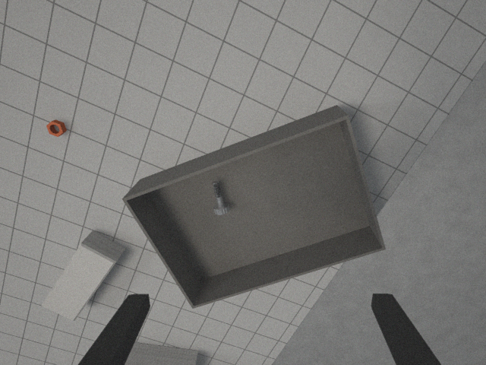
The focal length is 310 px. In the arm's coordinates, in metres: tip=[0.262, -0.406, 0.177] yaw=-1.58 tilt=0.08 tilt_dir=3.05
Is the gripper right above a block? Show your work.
Block: at (83, 275)
Where the gripper would land: (263, 172)
Gap right in the image ≈ -0.141 m
Gap up in the image ≈ -0.082 m
Image right, in the arm's axes = (cos(yaw), sin(yaw)) = (cos(-1.58), sin(-1.58)) = (-0.009, -1.000)
Image up, in the arm's axes = (-sin(yaw), cos(yaw)) = (1.000, -0.009)
Move = gap right · image right + gap up · image up = -0.141 · (-0.009, -1.000) + (-0.082) · (1.000, -0.009) = (-0.081, 0.142) m
Target = tip + move = (0.262, -0.406) + (-0.081, 0.142) = (0.181, -0.264) m
Length of the move = √((-0.081)² + 0.142²) = 0.163 m
Lined up (within 0.02 m)? 0.163 ≥ 0.02, so no
